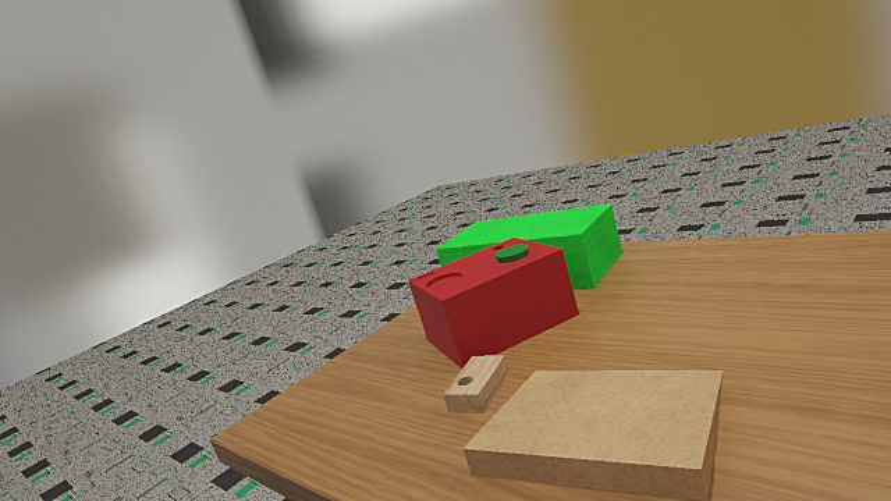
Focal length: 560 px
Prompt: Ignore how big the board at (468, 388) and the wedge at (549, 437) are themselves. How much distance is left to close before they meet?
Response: 0.02m.

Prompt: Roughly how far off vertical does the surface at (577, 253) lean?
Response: 0 degrees.

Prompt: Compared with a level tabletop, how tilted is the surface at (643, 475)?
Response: 90 degrees.

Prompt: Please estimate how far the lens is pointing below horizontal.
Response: 15 degrees.

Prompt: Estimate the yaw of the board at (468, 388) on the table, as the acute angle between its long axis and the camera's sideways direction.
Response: 63 degrees.

